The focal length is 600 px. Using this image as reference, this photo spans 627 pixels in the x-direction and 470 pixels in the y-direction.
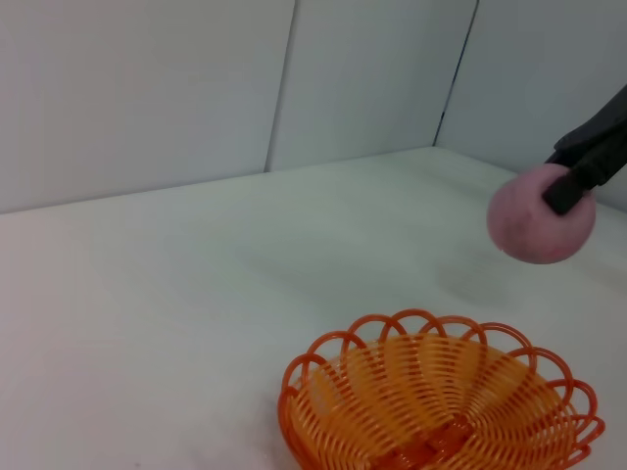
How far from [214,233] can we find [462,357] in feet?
0.76

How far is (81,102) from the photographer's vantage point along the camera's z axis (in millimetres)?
457

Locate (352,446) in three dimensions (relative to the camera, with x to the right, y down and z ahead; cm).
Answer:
(2.2, 10.0, 28.7)

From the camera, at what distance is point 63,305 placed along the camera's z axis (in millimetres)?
357

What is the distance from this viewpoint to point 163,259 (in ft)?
1.41

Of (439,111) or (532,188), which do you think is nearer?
(532,188)

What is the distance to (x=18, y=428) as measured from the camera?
26.7cm

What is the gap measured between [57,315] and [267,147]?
0.34 metres

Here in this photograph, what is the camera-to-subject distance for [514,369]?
338 millimetres

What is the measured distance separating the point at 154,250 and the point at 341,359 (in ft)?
0.64

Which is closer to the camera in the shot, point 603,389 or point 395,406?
point 395,406

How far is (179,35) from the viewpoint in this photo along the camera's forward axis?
49.5cm

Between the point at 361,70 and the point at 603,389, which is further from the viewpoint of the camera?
the point at 361,70

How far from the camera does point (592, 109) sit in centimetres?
78.7

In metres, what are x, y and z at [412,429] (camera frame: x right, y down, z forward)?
(0.055, 0.099, 0.309)

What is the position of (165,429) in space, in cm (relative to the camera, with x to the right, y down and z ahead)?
(-6.7, 9.0, 28.3)

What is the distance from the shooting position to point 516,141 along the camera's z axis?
2.802 ft

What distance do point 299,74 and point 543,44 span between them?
0.38m

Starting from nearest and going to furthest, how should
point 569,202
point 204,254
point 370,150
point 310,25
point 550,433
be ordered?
point 550,433
point 569,202
point 204,254
point 310,25
point 370,150

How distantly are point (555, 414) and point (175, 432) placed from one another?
19.2 cm

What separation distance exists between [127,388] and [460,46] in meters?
0.71

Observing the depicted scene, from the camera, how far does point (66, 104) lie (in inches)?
17.70

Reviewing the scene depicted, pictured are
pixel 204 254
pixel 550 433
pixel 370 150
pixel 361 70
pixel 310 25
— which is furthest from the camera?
pixel 370 150
